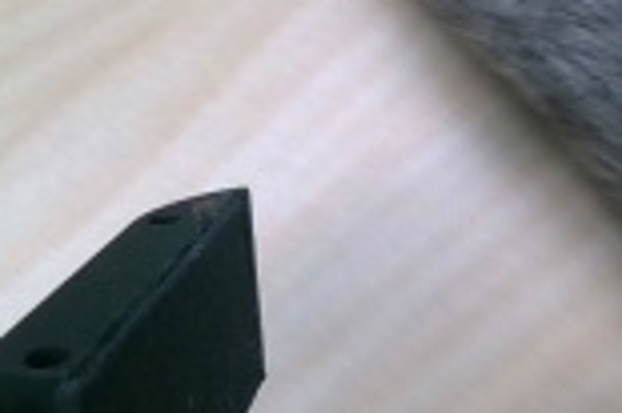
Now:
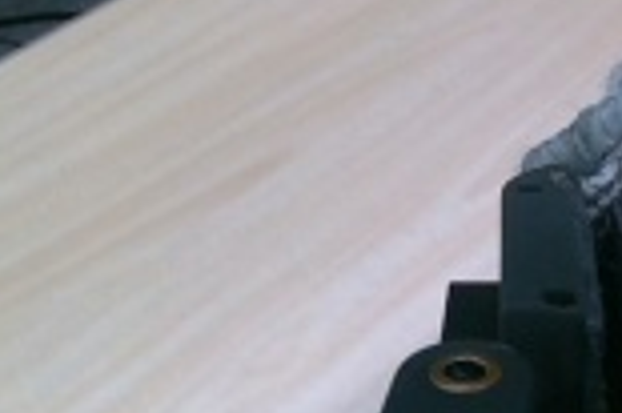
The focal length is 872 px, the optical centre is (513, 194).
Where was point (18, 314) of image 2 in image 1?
out of view
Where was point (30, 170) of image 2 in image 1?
out of view
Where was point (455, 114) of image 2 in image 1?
out of view
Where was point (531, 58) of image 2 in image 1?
out of view
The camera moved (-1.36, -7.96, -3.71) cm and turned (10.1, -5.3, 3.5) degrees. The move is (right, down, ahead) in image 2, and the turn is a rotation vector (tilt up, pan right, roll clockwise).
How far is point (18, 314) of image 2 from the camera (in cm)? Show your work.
Same point in image 1: out of view, so can't triangulate
Depth ~ 26.1 cm
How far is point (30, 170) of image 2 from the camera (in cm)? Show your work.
Same point in image 1: out of view, so can't triangulate
Depth ~ 29.4 cm
